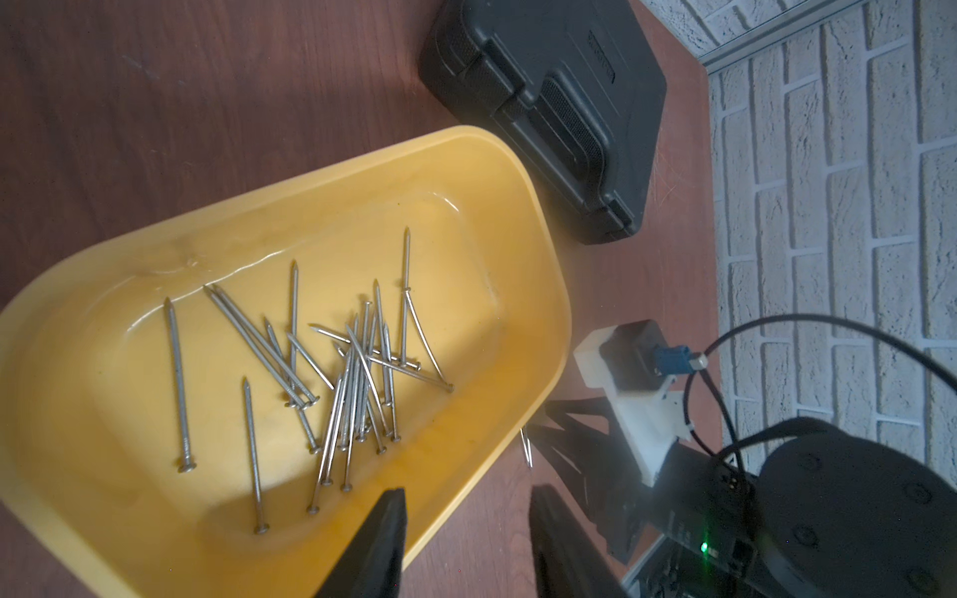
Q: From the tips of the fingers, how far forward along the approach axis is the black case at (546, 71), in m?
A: Something like 0.213 m.
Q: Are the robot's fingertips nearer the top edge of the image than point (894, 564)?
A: Yes.
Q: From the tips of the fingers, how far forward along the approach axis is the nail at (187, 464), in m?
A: Something like 0.048 m.
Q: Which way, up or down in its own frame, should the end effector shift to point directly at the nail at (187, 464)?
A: In the gripper frame, the vertical direction toward the nail at (187, 464) is down.
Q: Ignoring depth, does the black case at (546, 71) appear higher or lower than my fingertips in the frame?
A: In the frame, the black case at (546, 71) appears higher than the fingertips.
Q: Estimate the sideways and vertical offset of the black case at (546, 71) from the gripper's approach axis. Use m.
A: The gripper should go 0.053 m right and 0.120 m up.
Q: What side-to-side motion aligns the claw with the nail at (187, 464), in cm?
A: Best guess: 13.4 cm left.
